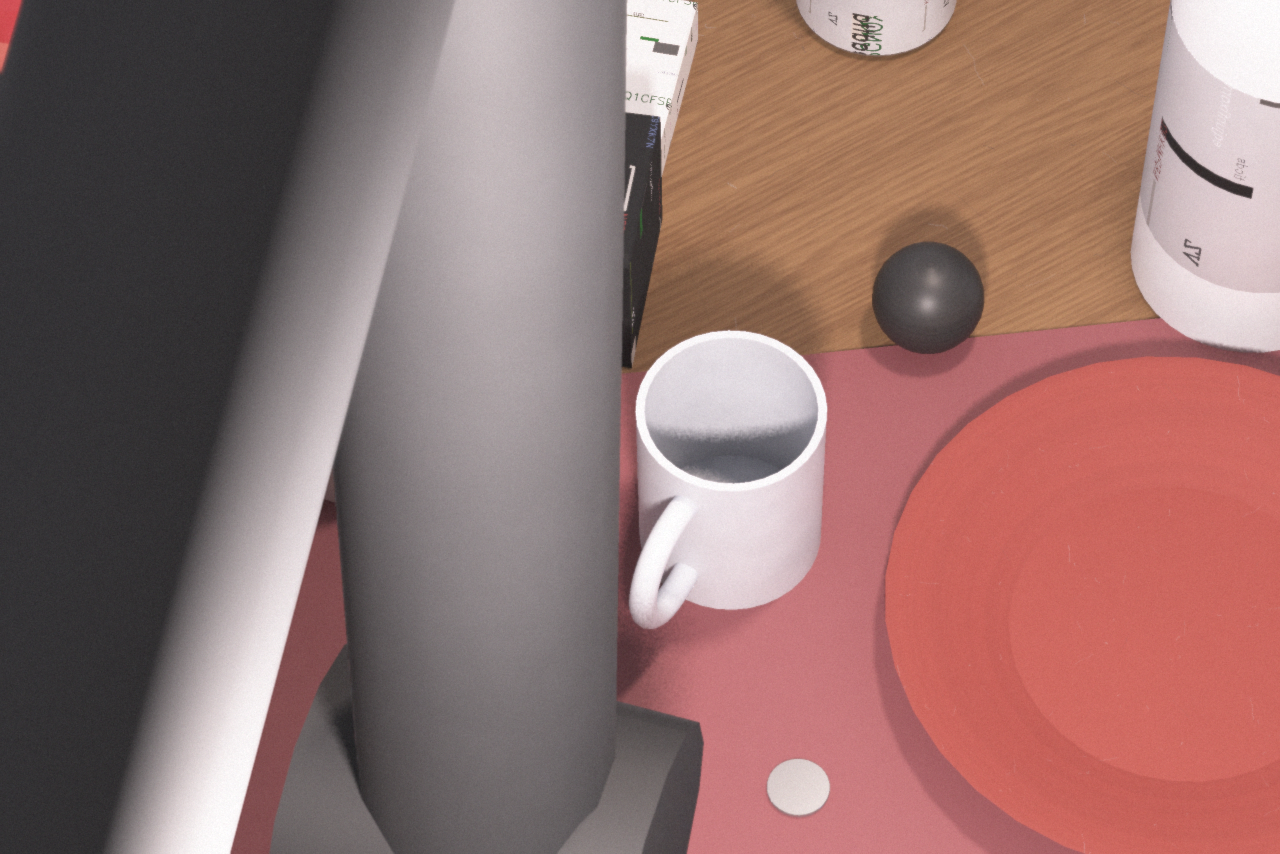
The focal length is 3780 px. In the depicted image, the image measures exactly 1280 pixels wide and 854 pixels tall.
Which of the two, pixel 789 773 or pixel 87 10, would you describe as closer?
pixel 87 10

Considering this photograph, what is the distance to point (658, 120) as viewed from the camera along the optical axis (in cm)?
143.1

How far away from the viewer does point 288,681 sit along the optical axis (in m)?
1.377

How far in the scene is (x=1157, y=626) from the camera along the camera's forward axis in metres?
1.379

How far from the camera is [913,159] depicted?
1.503 metres

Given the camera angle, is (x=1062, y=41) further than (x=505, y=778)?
Yes

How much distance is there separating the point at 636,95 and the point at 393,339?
581 mm

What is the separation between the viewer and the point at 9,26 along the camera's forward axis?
1155 millimetres

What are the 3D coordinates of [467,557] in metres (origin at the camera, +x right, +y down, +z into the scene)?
(-0.045, 0.034, 0.985)

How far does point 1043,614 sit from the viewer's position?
138.2 centimetres

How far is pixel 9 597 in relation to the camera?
64.1 centimetres

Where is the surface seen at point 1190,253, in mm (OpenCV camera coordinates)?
(206, -65, 1411)

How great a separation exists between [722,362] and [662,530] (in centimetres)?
7.8

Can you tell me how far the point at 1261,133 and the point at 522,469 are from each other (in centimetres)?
46.4

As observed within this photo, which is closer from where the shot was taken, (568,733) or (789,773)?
(568,733)

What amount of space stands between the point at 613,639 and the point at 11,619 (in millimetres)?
441

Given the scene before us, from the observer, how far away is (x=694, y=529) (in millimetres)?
1348

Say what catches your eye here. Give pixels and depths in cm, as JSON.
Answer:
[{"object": "mug", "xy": [730, 437], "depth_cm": 141.1}]
